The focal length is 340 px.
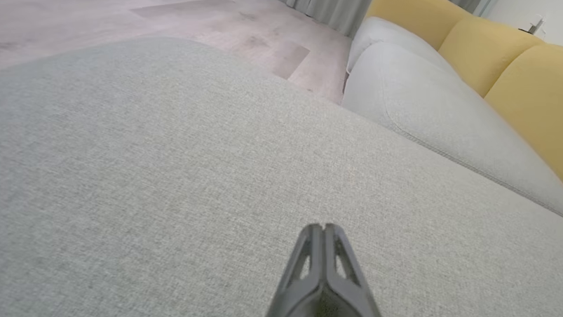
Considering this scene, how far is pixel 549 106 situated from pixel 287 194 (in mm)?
1230

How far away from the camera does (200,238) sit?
19.2cm

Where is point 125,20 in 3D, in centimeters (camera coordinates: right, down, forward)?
(-60.2, -53.2, 149.0)

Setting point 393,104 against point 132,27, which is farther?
point 132,27

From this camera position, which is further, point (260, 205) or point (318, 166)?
point (318, 166)

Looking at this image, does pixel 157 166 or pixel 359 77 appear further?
pixel 359 77

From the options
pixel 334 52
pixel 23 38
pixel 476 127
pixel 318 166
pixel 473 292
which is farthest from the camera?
pixel 334 52

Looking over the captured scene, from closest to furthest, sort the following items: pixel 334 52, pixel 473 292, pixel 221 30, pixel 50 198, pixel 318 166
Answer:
pixel 50 198 < pixel 473 292 < pixel 318 166 < pixel 221 30 < pixel 334 52

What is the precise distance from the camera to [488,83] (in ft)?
5.253

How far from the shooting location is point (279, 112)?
36.1cm

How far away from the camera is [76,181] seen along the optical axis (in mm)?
199

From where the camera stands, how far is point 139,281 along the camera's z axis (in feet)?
0.535

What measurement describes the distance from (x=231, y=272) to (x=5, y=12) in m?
1.361

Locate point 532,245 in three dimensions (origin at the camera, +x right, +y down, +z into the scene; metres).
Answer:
(0.255, 0.086, 0.311)

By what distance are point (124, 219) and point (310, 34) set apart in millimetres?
2851

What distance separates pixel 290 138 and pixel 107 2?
1.585 m

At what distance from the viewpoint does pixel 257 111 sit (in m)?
0.345

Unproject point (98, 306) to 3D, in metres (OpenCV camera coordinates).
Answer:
(-0.080, 0.065, 0.150)

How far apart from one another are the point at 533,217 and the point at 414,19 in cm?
254.7

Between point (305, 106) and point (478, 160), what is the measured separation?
0.435m

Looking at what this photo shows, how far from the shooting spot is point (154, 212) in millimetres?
197

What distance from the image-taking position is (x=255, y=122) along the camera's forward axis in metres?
0.320

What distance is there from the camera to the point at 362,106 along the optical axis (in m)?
0.864
